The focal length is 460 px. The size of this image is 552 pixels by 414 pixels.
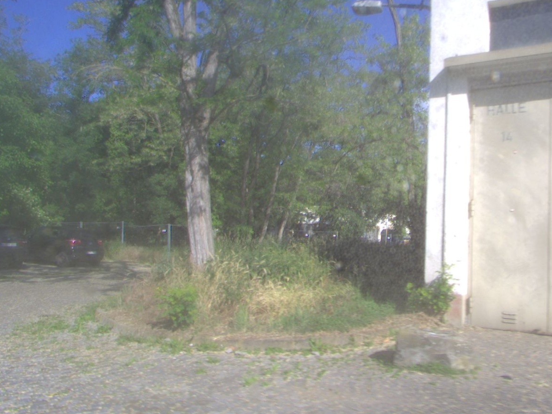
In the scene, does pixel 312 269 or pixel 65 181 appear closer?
pixel 312 269

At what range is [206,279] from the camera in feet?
26.8

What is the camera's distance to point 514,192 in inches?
258

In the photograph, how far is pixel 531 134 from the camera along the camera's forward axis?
21.2ft

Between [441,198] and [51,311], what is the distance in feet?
24.9

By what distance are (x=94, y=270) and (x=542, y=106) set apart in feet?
54.8

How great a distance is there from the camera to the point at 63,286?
13365mm

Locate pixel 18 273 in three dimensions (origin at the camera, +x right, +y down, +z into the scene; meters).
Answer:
(-8.47, 2.15, 16.33)

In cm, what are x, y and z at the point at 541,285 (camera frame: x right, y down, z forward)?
(379, 107, 624)

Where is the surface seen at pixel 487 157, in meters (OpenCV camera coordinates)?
(3.23, -0.73, 6.80)

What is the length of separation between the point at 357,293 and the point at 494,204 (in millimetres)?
2936

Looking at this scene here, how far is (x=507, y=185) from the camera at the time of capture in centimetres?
660

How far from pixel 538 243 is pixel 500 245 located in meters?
0.51

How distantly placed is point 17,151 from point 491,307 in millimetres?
25589

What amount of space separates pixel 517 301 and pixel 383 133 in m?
8.89

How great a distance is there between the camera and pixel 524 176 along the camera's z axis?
6495 mm

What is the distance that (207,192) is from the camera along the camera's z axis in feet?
31.0

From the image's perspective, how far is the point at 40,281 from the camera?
1423 centimetres

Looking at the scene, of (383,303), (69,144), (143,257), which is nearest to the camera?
(383,303)

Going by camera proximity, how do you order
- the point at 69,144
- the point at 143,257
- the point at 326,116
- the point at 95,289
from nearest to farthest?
the point at 326,116
the point at 95,289
the point at 143,257
the point at 69,144

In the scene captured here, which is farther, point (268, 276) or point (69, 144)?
point (69, 144)

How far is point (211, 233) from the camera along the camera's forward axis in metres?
9.50

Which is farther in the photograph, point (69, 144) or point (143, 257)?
point (69, 144)
